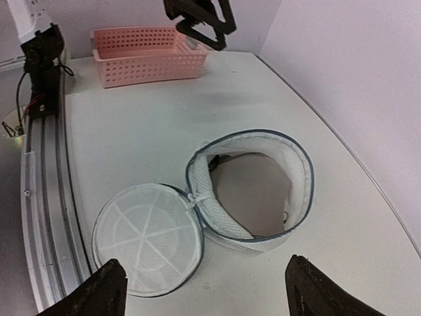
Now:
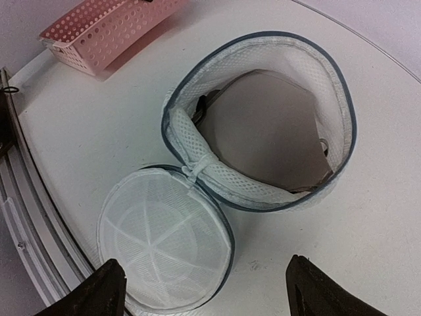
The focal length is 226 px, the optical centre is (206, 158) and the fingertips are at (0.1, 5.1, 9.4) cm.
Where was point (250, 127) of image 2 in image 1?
[242, 187]
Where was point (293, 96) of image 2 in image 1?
[278, 179]
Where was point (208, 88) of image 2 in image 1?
[225, 152]
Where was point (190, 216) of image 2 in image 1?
[181, 227]
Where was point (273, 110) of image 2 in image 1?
[261, 183]
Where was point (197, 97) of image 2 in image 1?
[214, 154]
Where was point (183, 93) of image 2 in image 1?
[211, 148]
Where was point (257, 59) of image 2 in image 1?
[265, 146]
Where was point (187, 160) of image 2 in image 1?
[195, 190]
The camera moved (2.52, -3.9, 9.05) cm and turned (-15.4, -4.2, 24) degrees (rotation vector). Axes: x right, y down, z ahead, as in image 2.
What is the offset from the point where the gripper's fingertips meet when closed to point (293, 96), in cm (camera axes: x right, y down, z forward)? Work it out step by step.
Match in image 1: (278, 179)
Lens distortion: too large to triangulate
Depth ≈ 20.1 cm
Right of the camera ≈ 8.4 cm
Down from the camera ≈ -6.0 cm
Offset = (right, down, depth) - fingertips = (8.4, -6.0, 20.1) - (0.1, 5.1, 9.4) = (8.3, -11.1, 10.7) cm
Would the fingertips close on that exact spot? no
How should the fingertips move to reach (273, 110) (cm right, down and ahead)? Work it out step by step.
Match in image 1: (261, 183)
Lens distortion: too large to triangulate
Depth ≈ 20.5 cm
Right of the camera ≈ 6.4 cm
Down from the camera ≈ -4.6 cm
Offset = (right, down, depth) - fingertips = (6.4, -4.6, 20.5) - (0.1, 5.1, 9.4) = (6.3, -9.7, 11.1) cm
Would the fingertips close on that exact spot? no
